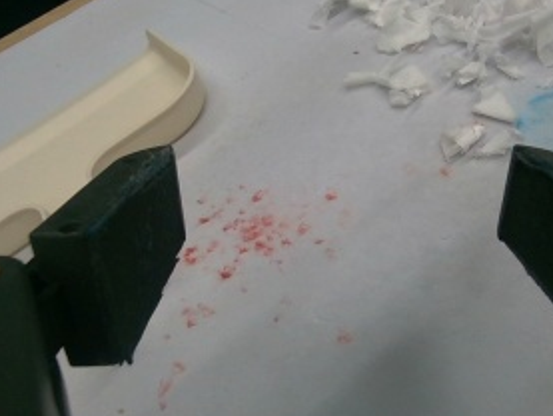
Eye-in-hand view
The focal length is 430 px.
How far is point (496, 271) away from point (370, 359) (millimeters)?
50 mm.
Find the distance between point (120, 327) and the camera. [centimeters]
8.0 cm.
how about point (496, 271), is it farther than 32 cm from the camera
No.
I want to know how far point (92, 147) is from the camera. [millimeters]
248 mm.
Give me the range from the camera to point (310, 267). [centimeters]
15.9 cm.
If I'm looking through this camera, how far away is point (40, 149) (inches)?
10.3 in.
